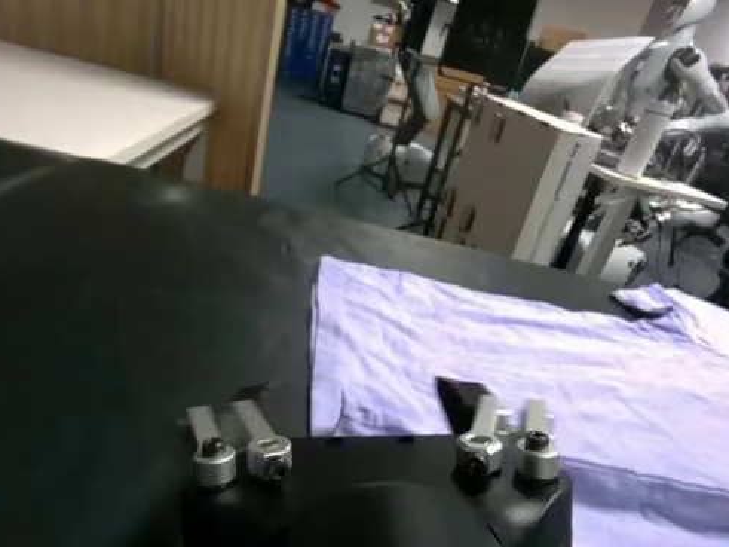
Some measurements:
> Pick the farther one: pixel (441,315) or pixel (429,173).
pixel (429,173)
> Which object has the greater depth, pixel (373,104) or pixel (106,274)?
pixel (373,104)
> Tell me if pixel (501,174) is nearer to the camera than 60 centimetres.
no
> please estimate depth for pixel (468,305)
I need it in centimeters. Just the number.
42.6
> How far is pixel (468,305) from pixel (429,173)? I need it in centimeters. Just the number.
306.2
